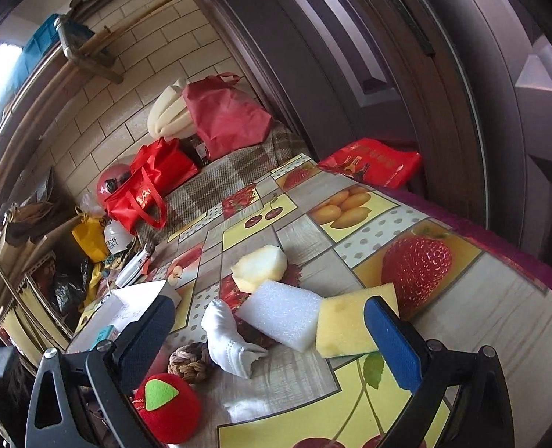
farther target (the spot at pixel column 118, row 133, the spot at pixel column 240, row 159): The spot at pixel column 118, row 133
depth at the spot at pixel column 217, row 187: 78 cm
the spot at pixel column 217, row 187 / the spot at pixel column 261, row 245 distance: 50 cm
